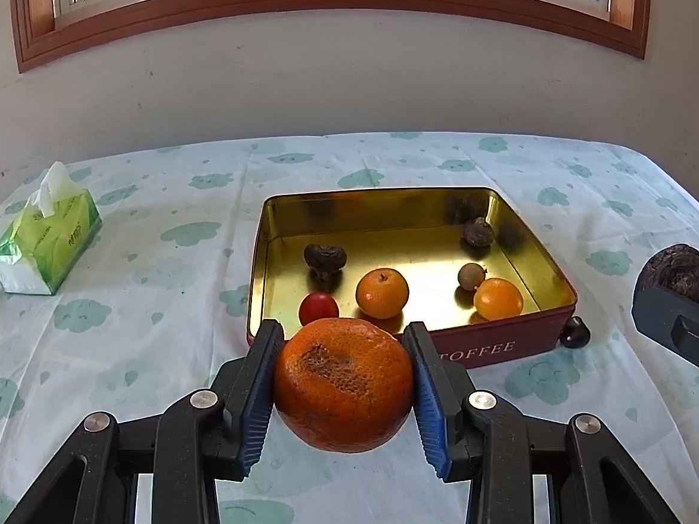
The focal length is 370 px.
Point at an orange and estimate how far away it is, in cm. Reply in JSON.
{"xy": [341, 373], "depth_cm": 9.1}
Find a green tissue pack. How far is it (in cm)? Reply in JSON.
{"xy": [56, 225], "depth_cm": 31.1}
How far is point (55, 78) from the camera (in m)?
0.583
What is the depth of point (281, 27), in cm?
60.9
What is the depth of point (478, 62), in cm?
66.7
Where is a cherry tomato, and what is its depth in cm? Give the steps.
Location: (317, 306)
Edges: (298, 311), (335, 302)
Size in pixels = √((335 - 298)² + (311 - 302)²) = 38 px
Physical size ≈ 2.8 cm
Depth = focal length × physical size / size in pixels = 370 × 2.8 / 38 = 27.3 cm
